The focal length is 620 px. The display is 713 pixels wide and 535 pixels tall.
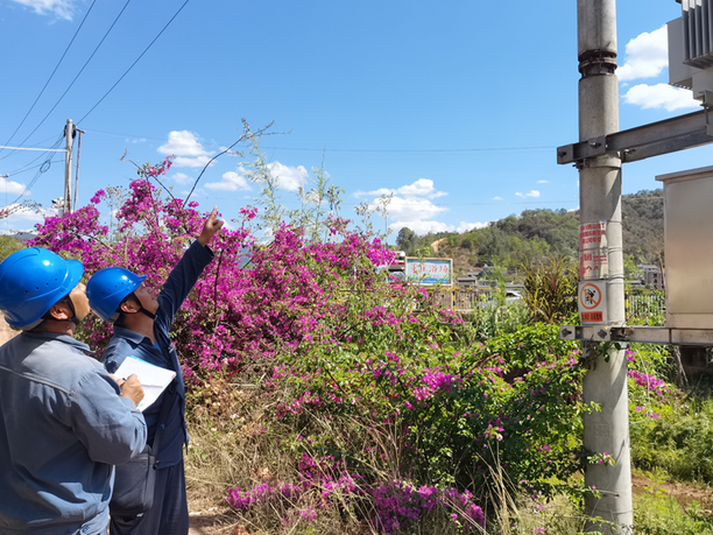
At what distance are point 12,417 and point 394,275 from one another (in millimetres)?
5499

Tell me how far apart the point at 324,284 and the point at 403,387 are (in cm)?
326

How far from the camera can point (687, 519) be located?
4486mm

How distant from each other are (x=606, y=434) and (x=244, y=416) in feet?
13.0

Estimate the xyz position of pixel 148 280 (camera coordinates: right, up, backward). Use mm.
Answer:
(-2545, -162, -7810)

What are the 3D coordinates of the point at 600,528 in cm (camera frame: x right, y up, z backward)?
(152, -162, -375)

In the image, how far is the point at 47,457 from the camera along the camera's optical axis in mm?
2100

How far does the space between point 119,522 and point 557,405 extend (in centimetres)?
266

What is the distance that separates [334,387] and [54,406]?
335cm

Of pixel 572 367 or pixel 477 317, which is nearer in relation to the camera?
pixel 572 367

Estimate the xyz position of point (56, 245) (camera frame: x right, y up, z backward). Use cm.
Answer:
(-417, 30, -895)

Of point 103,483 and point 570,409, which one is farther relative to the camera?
point 570,409

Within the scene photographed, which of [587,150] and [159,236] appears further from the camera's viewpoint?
[159,236]

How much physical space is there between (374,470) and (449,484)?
1.81 ft

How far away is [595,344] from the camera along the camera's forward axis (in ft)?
12.4

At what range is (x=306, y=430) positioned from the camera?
5.75 m

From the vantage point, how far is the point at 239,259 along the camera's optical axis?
8.17 m

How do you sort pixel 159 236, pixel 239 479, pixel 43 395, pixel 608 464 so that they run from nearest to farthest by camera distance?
pixel 43 395, pixel 608 464, pixel 239 479, pixel 159 236

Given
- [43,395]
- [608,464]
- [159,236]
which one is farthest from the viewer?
[159,236]

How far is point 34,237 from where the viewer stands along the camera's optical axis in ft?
30.5

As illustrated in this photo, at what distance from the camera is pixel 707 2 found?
3.28 meters

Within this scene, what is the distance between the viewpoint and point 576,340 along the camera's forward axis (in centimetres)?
402

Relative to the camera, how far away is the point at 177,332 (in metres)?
7.61
